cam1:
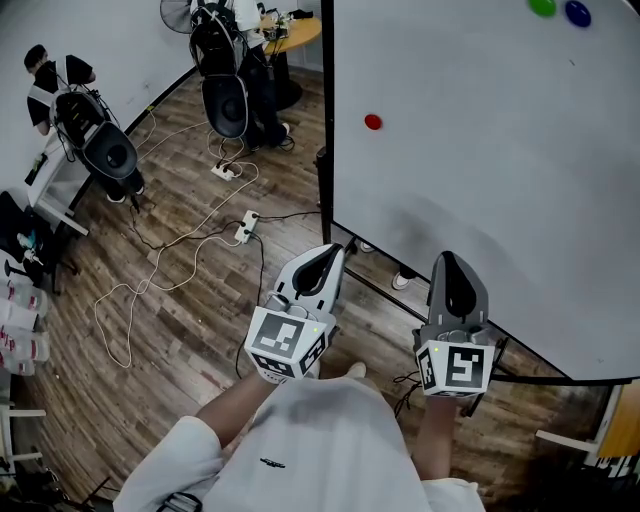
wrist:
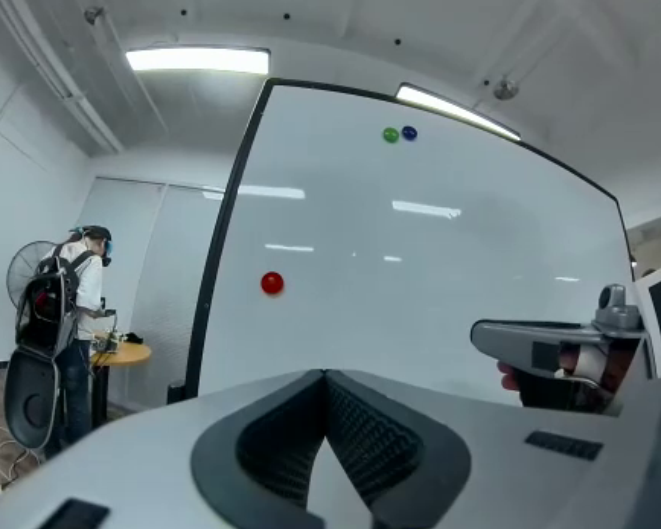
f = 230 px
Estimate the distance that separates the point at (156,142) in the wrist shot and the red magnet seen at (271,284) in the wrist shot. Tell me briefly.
approx 301.7 centimetres
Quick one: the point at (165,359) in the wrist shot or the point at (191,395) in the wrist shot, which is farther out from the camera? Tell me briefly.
My answer is the point at (165,359) in the wrist shot.
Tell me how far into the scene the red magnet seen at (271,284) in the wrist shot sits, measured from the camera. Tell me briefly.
Roughly 29.9 centimetres.
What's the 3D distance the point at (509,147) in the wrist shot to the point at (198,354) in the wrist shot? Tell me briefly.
I'd say 72.0 centimetres.
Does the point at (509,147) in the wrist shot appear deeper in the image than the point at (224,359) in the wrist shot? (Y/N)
Y.
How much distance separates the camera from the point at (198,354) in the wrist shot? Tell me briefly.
Depth: 27.0 centimetres.
